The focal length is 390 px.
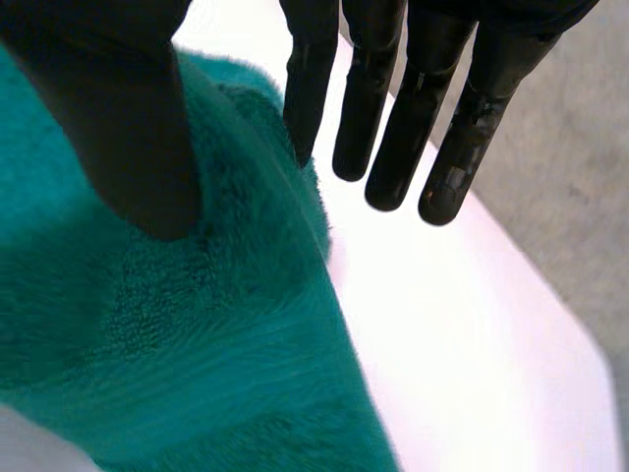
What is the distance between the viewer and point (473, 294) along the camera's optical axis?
42.9 cm

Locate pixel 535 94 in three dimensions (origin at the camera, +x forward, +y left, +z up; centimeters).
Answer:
(52.1, -30.4, 18.7)

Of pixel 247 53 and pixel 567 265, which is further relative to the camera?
pixel 567 265

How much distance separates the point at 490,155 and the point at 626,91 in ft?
0.553

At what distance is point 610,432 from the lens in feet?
1.496

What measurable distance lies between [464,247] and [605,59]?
0.287 metres

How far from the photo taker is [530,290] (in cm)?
53.7

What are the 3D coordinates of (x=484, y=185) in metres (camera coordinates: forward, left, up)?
(0.597, -0.267, 0.073)

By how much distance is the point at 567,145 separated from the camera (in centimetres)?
52.2

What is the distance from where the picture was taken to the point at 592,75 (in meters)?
0.483

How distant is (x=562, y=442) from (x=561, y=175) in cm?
34.6

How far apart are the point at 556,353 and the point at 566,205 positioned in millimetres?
210

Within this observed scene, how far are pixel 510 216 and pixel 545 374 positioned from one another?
0.809 ft

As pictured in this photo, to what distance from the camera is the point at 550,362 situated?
1.494 ft

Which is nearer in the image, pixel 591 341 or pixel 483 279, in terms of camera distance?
pixel 483 279

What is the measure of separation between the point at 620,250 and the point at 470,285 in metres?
0.267

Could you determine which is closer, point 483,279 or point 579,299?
point 483,279

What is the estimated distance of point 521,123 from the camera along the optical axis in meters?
0.542

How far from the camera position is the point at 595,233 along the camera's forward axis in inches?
21.28

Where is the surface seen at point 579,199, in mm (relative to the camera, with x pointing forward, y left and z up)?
(536, -375, 47)

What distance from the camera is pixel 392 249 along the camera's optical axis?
39.3 centimetres
